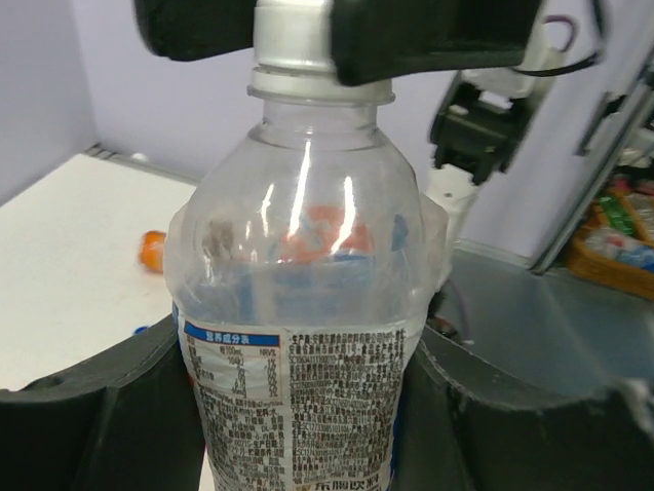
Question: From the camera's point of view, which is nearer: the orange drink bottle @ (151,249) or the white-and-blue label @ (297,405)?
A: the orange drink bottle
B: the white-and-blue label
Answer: B

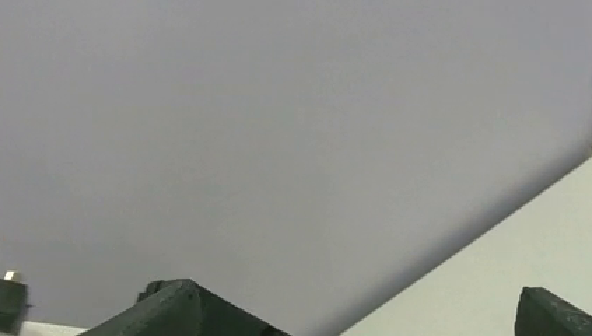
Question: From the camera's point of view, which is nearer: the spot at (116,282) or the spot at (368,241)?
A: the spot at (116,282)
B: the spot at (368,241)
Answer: A

